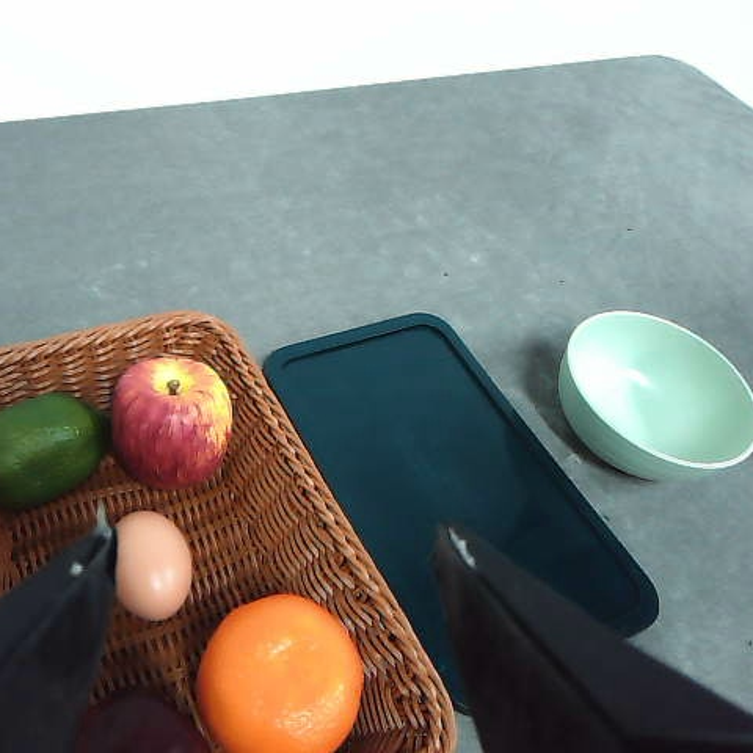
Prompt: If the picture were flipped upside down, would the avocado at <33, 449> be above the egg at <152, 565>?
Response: no

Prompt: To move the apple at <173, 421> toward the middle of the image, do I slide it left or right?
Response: right

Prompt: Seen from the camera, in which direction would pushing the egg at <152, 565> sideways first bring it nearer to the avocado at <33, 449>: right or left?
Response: left

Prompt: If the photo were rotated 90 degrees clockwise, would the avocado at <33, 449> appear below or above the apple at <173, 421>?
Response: above

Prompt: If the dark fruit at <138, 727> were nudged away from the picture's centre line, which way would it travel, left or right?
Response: left

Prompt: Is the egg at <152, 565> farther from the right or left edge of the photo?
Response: right

